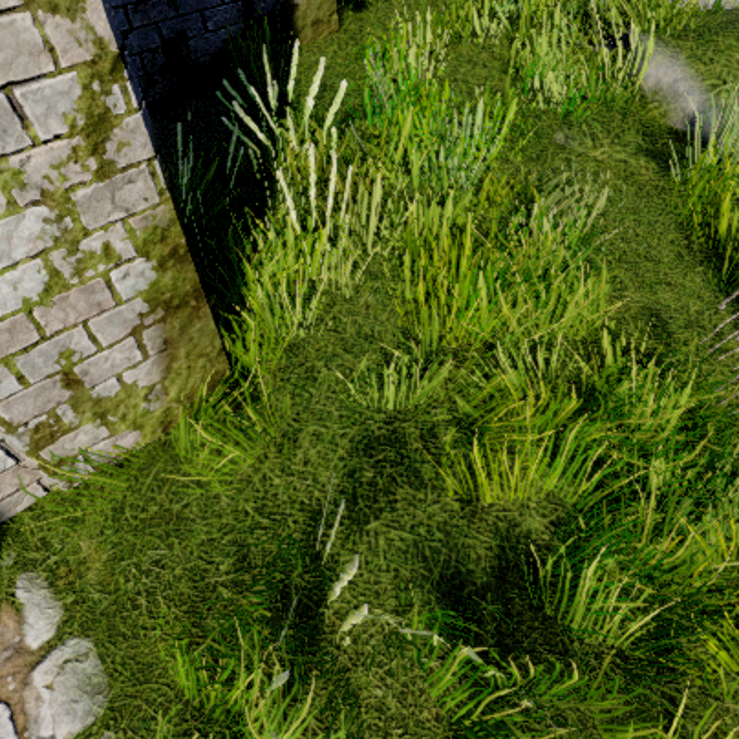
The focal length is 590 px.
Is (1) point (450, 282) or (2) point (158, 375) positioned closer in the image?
(2) point (158, 375)

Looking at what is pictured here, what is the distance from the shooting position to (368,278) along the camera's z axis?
12.3ft

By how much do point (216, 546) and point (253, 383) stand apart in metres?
0.86

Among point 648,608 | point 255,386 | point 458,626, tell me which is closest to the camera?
point 458,626

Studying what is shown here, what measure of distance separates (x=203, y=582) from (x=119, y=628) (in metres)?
0.36

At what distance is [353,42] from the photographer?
549 cm

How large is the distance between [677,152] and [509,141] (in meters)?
1.32

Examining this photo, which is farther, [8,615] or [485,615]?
[8,615]

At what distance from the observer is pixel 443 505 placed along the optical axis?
2.94 metres

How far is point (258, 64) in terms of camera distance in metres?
4.78

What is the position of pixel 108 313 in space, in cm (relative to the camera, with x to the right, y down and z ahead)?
(-103, -24, 237)

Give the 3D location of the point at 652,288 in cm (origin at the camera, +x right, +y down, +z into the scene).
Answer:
(185, -54, 370)

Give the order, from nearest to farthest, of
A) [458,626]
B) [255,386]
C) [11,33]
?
1. [11,33]
2. [458,626]
3. [255,386]

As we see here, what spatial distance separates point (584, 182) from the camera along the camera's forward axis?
429 centimetres

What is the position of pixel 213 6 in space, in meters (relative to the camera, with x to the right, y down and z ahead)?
(-1.31, -3.05, 4.66)

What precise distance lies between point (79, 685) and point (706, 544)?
2.70 metres

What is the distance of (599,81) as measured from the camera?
4979 mm

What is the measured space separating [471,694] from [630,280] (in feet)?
8.53

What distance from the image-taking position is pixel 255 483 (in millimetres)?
3010

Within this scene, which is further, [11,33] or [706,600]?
[706,600]

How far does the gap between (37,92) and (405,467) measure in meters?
2.21

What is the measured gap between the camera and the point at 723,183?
3.91 meters

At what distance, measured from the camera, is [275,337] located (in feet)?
11.4
